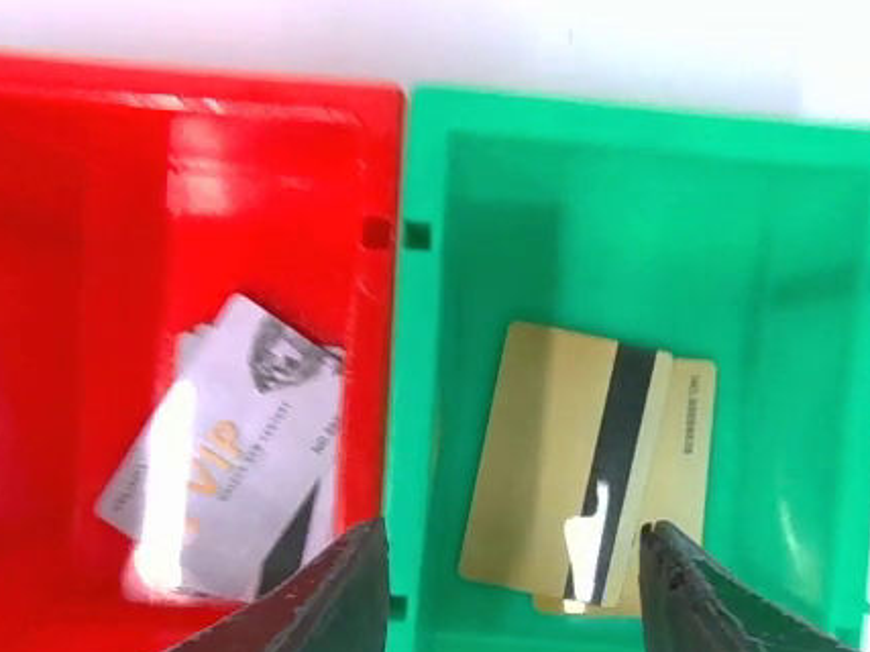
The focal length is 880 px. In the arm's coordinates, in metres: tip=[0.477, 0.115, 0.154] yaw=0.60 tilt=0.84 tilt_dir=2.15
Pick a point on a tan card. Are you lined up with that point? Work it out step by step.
Tan card: pixel (581, 386)
Where the gripper would land if it went straight down: (506, 471)
Offset right in the image ≈ 0.024 m
Offset up in the image ≈ 0.028 m
Image right, in the arm's axes = (cos(yaw), sin(yaw)) = (cos(0.60), sin(0.60)) = (0.825, 0.565)
Image up, in the arm's axes = (-sin(yaw), cos(yaw)) = (-0.565, 0.825)
Move = offset right × image right + offset up × image up = 0.024 × (0.825, 0.565) + 0.028 × (-0.565, 0.825) = (0.004, 0.037) m
New position = tip + move = (0.477, 0.115) + (0.004, 0.037) = (0.481, 0.152) m
Distance to move = √(0.004² + 0.037²) = 0.037 m
Lined up (within 0.02 m)? 0.037 ≥ 0.02, so no
